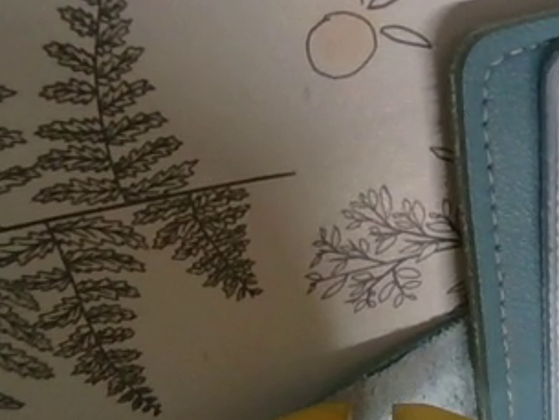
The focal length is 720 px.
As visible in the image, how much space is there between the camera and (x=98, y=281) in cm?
8.4

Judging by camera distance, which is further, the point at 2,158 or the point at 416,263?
the point at 416,263

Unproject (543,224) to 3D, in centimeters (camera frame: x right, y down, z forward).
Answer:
(3.6, 0.2, 9.3)

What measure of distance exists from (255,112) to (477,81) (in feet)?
0.088

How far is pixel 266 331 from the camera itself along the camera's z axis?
94 mm

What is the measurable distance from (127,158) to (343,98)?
1.01 inches

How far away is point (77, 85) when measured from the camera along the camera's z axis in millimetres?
75

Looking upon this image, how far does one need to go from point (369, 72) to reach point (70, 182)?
0.117 ft

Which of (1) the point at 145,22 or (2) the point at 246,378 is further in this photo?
(2) the point at 246,378

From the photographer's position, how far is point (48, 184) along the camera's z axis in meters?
0.078

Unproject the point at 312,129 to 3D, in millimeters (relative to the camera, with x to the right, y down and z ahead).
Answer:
(4, -10, 84)

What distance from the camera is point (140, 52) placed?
0.248 feet

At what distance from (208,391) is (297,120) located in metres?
0.037

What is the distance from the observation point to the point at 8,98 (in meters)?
0.074

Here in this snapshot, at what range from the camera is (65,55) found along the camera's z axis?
7.4cm

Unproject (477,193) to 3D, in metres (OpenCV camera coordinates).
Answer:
(0.025, -0.002, 0.090)

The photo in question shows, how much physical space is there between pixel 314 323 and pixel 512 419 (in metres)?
0.036

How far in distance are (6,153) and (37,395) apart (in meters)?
0.030

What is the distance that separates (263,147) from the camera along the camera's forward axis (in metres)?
0.084

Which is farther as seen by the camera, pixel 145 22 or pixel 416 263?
pixel 416 263

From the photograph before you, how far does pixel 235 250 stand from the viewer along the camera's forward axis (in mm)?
88
